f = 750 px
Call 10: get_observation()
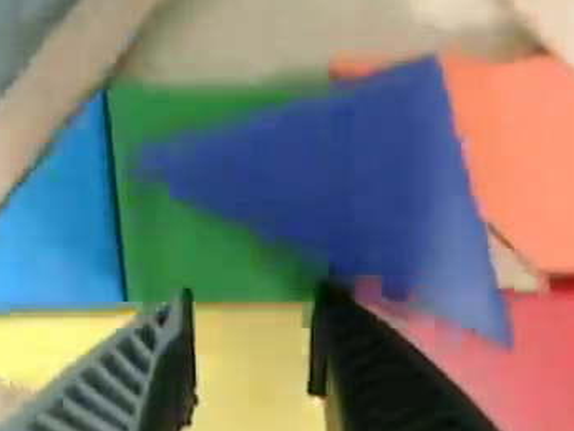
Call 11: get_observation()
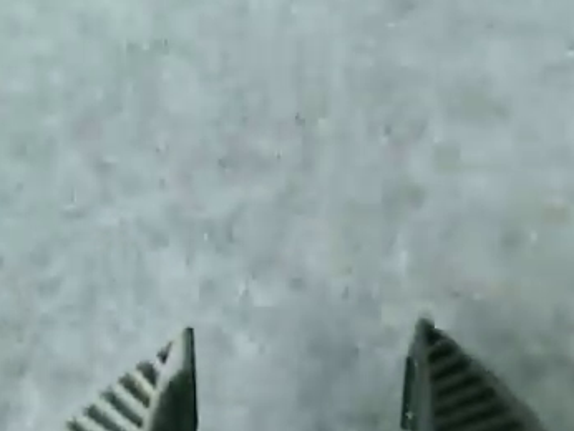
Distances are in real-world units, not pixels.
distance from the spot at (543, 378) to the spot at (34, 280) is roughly 14.5 cm
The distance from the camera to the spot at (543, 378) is 19.0 cm.
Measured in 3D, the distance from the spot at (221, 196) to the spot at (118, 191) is 3.4 cm.
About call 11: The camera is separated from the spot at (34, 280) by 22.2 cm.
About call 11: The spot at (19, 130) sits 25.6 cm from the camera.
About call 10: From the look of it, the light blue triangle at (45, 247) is 12.3 cm from the camera.
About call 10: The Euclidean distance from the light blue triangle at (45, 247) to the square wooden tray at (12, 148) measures 1.7 cm.
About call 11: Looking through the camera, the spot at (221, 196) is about 23.2 cm away.
